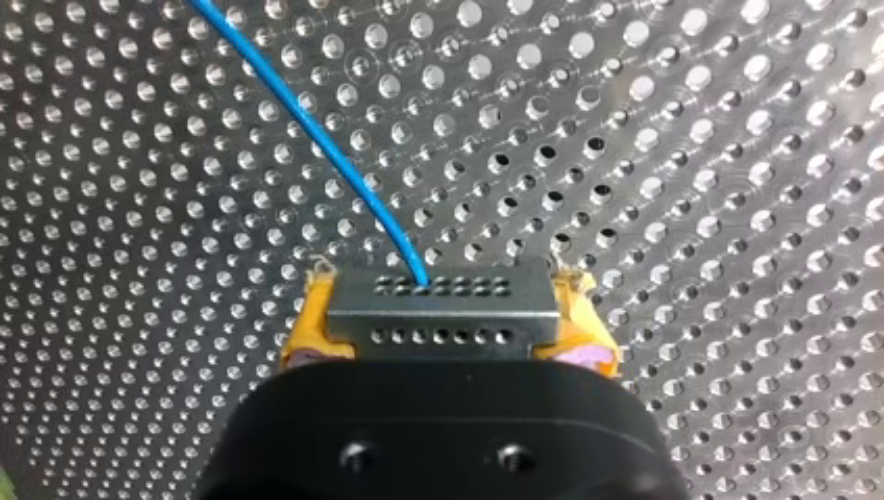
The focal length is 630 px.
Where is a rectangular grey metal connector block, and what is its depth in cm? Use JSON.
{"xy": [482, 315], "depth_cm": 11.2}
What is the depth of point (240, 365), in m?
0.360
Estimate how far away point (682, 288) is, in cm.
27.5
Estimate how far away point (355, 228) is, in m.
0.304
